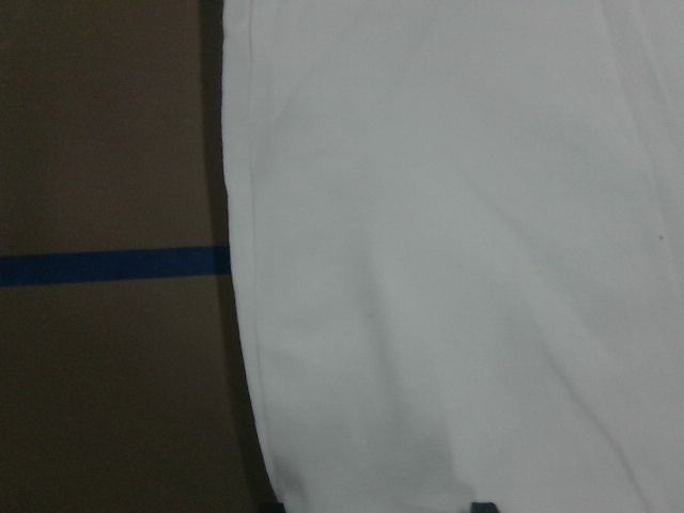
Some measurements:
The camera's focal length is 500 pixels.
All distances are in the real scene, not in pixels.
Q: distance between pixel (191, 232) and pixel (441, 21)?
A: 12.6cm
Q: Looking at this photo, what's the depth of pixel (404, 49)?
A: 19.0cm
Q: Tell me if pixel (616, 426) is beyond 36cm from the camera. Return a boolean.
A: false
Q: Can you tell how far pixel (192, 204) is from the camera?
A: 17.0cm
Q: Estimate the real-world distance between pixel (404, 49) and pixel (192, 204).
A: 9.9cm
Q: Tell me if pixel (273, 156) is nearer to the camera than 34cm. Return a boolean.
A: true
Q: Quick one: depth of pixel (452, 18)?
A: 19.7cm
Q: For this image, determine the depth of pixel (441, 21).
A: 19.6cm
